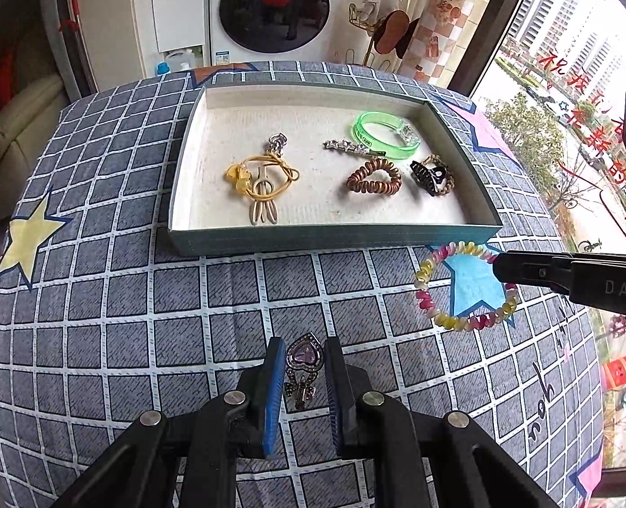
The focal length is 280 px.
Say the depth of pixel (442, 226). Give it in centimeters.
20.6
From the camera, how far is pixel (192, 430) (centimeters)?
6.3
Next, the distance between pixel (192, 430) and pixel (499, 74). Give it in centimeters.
408.8
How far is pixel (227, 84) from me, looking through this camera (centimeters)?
26.6
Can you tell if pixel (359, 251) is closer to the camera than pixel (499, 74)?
yes
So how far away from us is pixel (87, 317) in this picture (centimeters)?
15.9
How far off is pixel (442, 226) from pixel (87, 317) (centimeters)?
29.3
